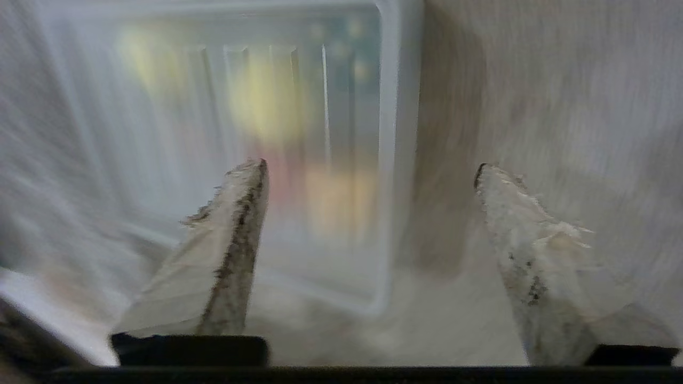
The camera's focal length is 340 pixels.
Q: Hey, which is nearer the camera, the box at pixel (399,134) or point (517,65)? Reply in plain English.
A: Looks like point (517,65).
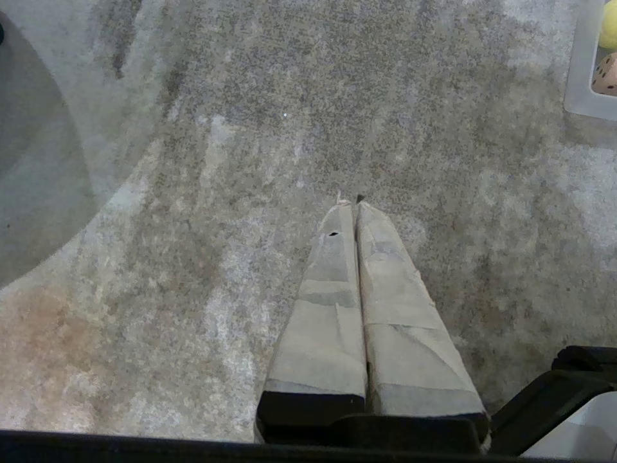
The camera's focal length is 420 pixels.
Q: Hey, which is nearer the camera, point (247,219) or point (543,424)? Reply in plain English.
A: Looks like point (543,424).
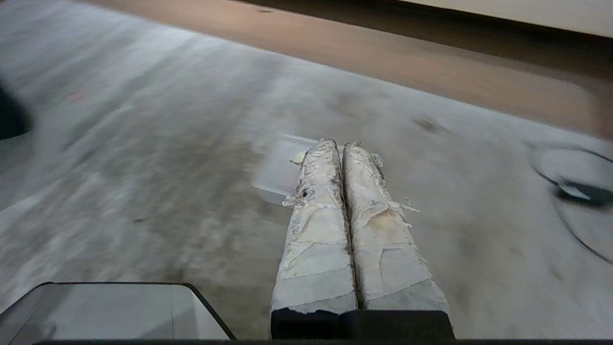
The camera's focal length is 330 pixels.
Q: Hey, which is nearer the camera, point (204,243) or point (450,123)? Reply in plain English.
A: Looks like point (204,243).
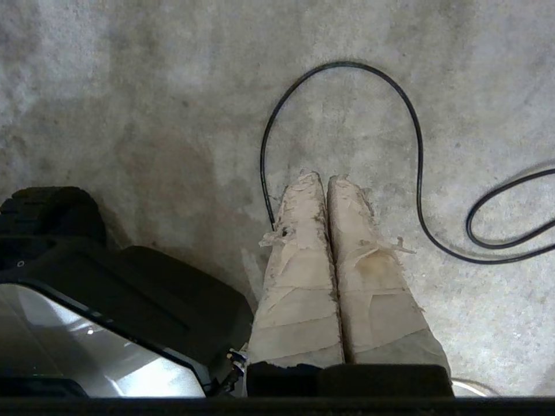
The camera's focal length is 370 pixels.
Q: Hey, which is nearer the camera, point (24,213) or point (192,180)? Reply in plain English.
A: Looks like point (24,213).
